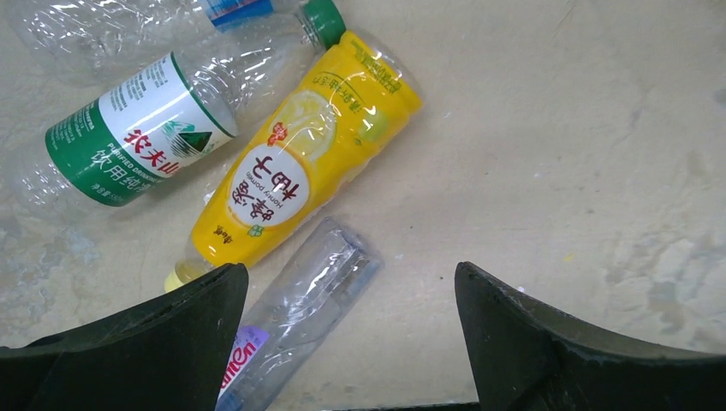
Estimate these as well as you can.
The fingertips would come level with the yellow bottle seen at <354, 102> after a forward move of 11cm.
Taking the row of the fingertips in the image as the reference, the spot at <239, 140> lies above it.
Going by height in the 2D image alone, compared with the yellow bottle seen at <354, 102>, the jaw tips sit lower.
